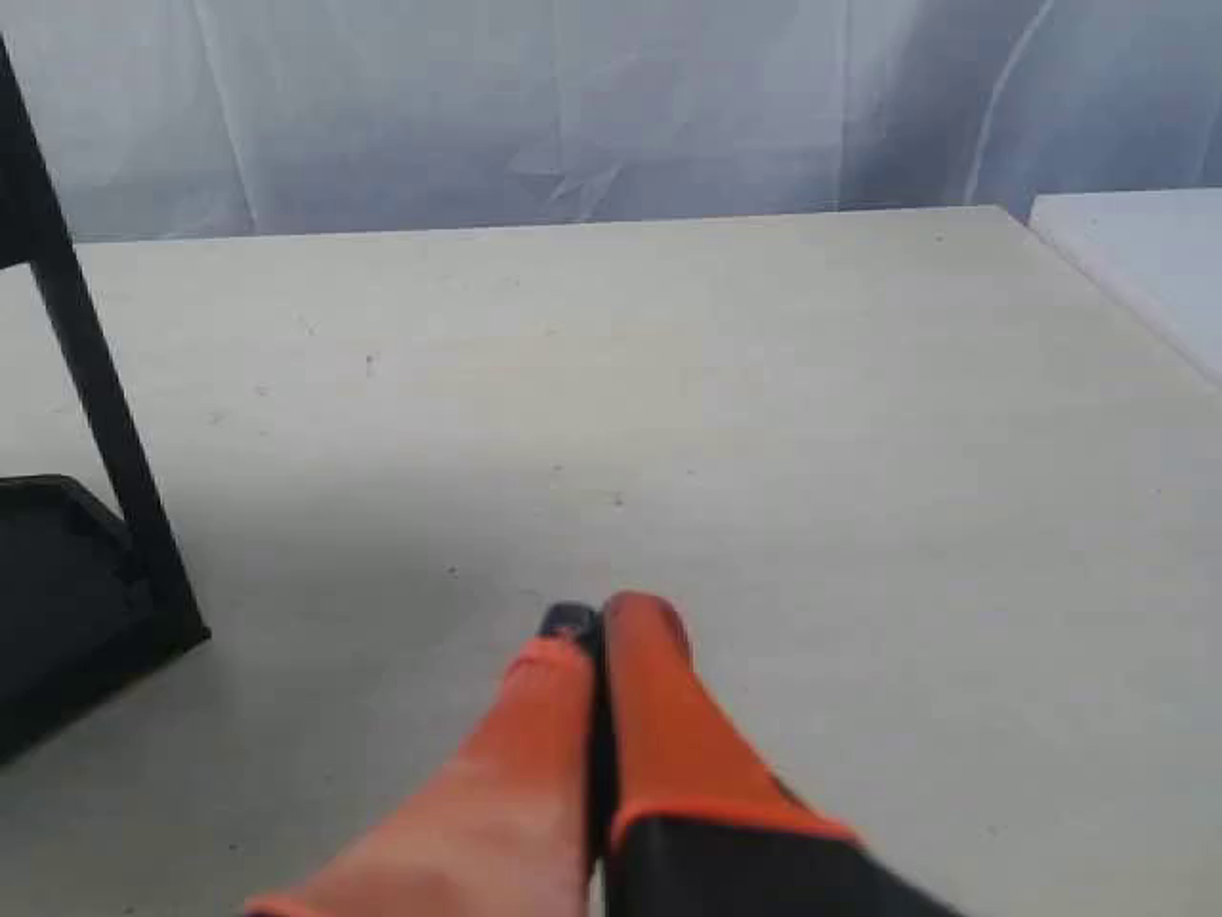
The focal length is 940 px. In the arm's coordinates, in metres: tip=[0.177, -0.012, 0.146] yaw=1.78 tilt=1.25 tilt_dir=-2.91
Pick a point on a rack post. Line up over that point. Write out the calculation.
Rack post: at (94, 411)
Going straight down, the gripper lands: below the image
Offset right in the image ~ -0.151 m
Offset up in the image ~ 0.145 m
Image right, in the arm's axes = (cos(yaw), sin(yaw)) = (cos(1.78), sin(1.78)) = (-0.208, 0.978)
Image up, in the arm's axes = (-sin(yaw), cos(yaw)) = (-0.978, -0.208)
Move = offset right * image right + offset up * image up = -0.151 * (-0.208, 0.978) + 0.145 * (-0.978, -0.208) = (-0.110, -0.178) m
New position = tip + move = (0.177, -0.012) + (-0.110, -0.178) = (0.067, -0.190) m
Distance to move = sqrt((-0.110)**2 + (-0.178)**2) = 0.209 m
Lined up to begin with (within 0.02 m)? 0.209 >= 0.02, so no
